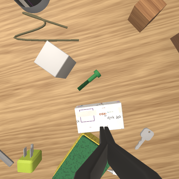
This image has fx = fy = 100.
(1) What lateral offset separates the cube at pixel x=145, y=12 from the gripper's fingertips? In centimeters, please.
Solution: right: 7 cm
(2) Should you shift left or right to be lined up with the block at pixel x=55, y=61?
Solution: left
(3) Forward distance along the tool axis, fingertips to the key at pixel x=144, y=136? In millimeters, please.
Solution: about 61 mm
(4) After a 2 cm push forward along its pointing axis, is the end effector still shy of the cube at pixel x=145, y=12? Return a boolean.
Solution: true
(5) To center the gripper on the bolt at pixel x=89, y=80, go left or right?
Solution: left
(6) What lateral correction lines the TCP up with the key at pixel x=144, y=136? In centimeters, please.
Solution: right: 9 cm
